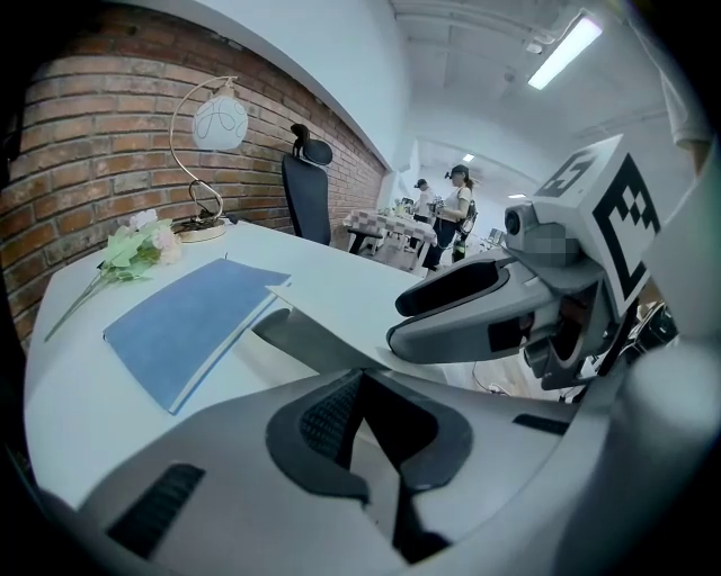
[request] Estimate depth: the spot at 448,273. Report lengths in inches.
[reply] Its depth is about 5.5 in.
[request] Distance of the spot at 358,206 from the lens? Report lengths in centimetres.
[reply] 195.8 cm, roughly.
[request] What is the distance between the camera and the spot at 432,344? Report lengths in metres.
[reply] Approximately 0.088 m.
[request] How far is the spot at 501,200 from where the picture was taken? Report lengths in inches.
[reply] Close to 141.4 in.
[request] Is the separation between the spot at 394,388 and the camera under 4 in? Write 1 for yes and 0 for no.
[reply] 1
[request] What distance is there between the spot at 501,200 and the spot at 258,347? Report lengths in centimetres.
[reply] The distance is about 583.0 cm.
